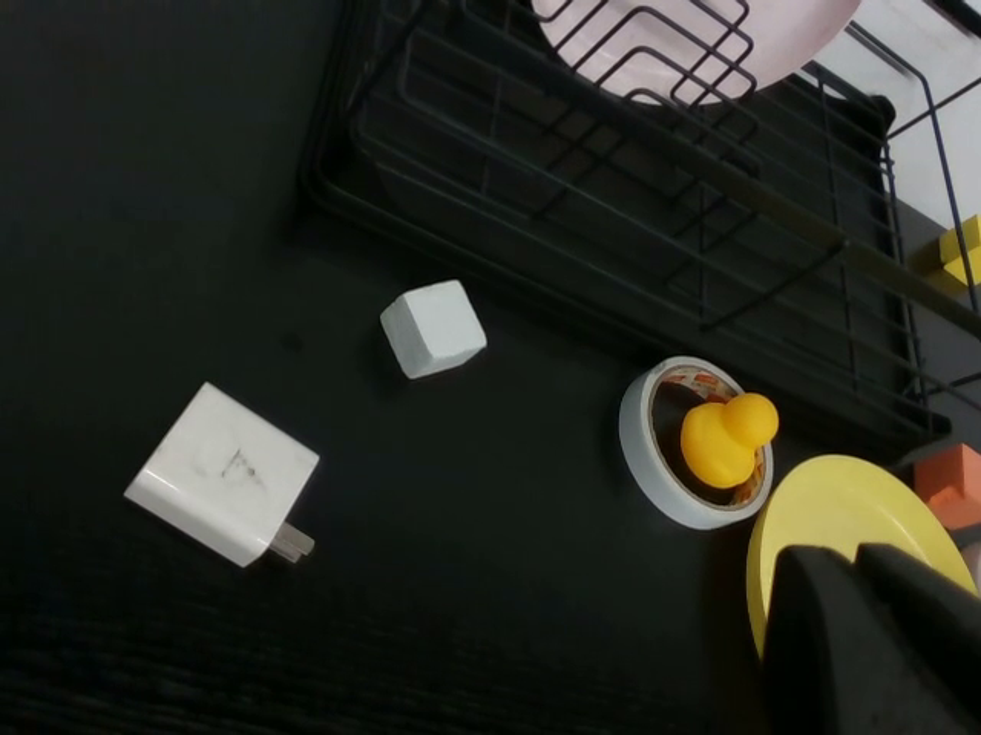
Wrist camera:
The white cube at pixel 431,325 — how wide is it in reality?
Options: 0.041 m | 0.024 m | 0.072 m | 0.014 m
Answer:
0.041 m
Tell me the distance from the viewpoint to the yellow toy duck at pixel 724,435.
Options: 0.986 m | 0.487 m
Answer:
0.487 m
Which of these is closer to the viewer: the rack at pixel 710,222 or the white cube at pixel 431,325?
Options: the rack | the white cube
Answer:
the white cube
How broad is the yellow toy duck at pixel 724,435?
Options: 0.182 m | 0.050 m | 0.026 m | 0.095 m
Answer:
0.050 m
